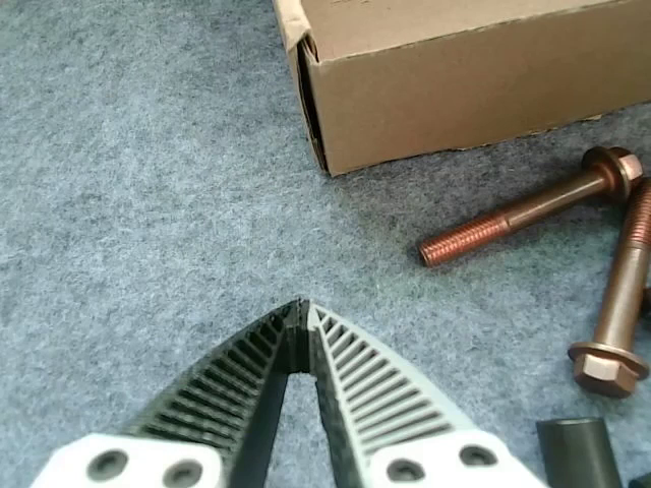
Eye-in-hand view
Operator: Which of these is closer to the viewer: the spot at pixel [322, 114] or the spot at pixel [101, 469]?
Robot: spot at pixel [101, 469]
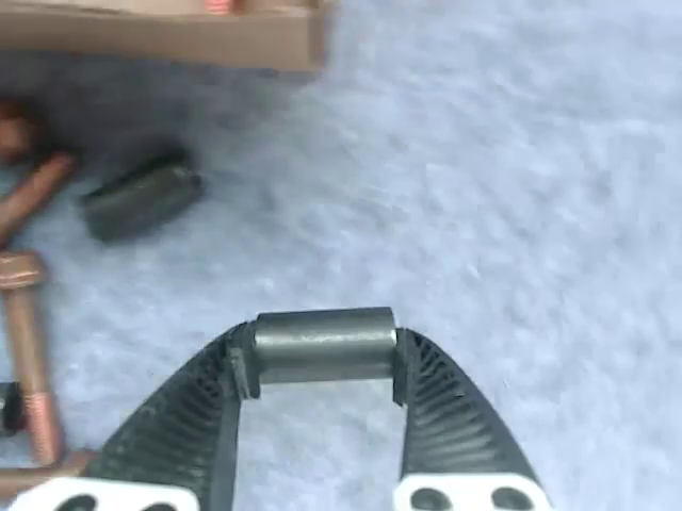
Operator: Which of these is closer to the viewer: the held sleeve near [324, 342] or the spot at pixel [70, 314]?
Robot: held sleeve near [324, 342]
